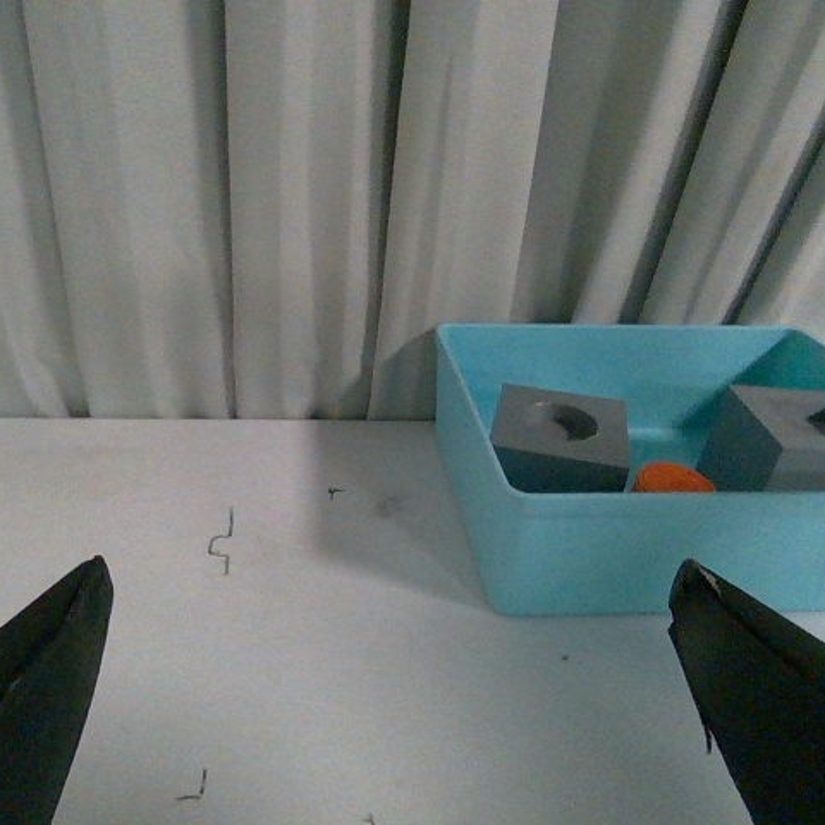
range to the box seen at (552, 550) from gripper tips: 323 mm.
